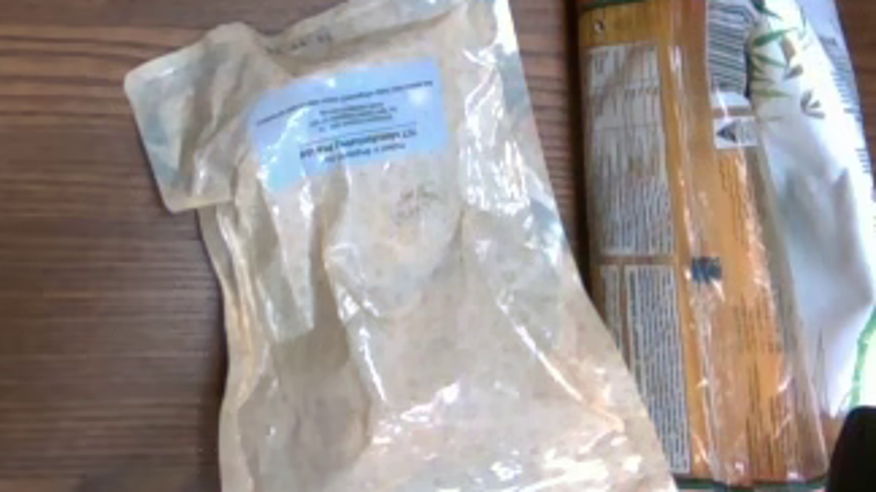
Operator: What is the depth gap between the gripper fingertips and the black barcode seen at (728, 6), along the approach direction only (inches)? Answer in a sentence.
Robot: Along where the gripper points, the separation between its tips and the black barcode seen at (728, 6) is 9.1 inches.
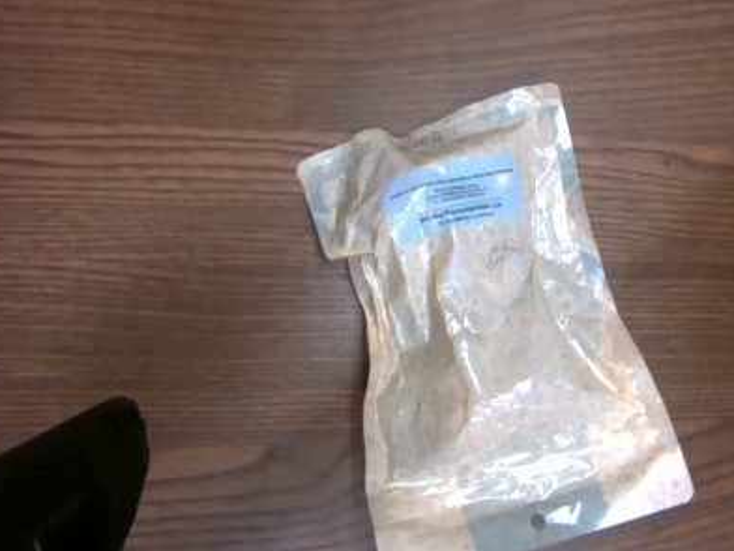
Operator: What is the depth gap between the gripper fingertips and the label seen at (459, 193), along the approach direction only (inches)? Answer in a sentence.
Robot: Along where the gripper points, the separation between its tips and the label seen at (459, 193) is 8.3 inches.
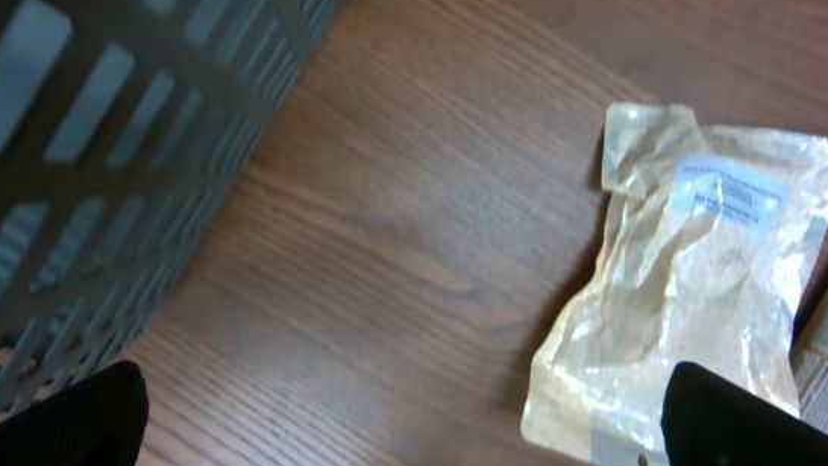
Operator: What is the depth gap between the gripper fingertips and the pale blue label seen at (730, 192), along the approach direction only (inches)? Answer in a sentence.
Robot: Along where the gripper points, the separation between its tips and the pale blue label seen at (730, 192) is 7.4 inches.
